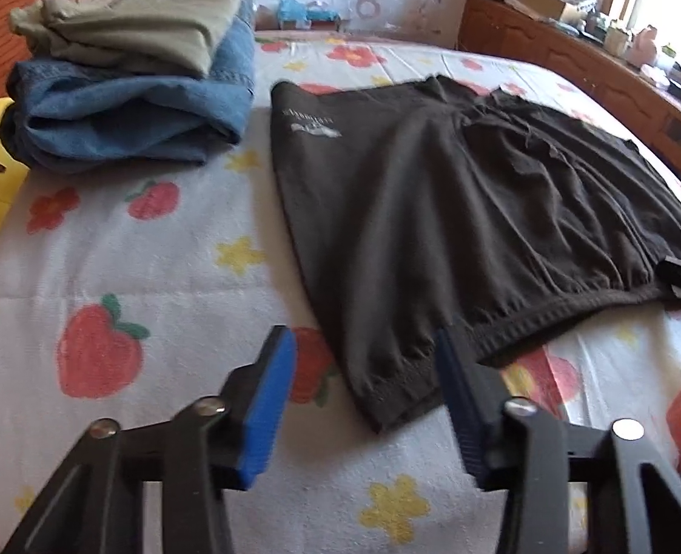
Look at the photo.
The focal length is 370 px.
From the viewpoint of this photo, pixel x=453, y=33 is 69.3 in away.
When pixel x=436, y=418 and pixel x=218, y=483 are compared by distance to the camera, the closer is pixel x=218, y=483.
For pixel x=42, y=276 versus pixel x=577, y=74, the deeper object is pixel x=577, y=74.
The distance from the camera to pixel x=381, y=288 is 6.3 in.
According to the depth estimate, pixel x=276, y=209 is 7.6 in from the camera.
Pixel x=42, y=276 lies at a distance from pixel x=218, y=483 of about 6.3 in.
